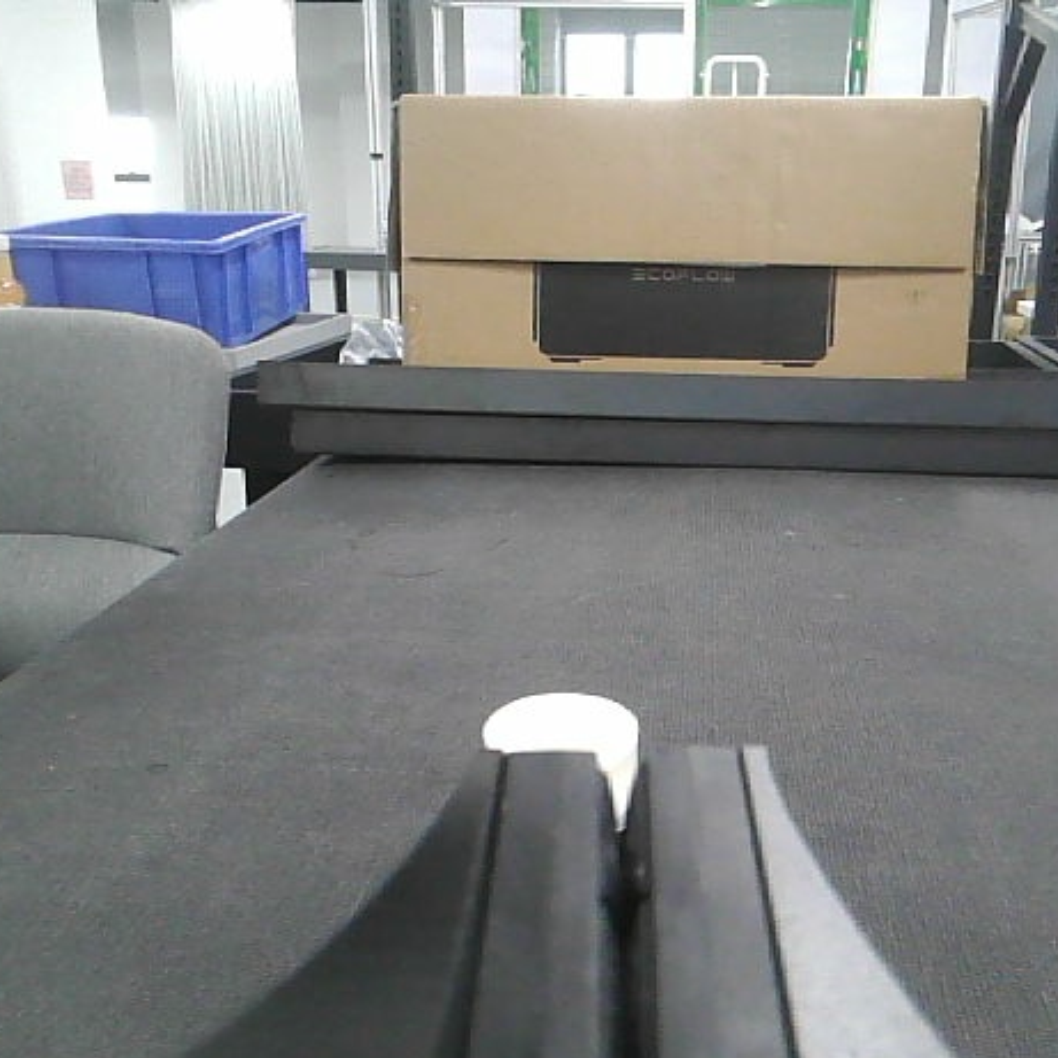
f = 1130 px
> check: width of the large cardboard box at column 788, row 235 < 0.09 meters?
no
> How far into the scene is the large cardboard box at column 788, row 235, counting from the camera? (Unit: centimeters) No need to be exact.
about 88 centimeters
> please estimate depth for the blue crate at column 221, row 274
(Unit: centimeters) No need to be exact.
about 138 centimeters
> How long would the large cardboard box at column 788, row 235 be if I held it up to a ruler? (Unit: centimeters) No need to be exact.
about 45 centimeters
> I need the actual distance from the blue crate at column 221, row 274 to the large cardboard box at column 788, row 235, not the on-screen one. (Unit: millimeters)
about 785 millimeters
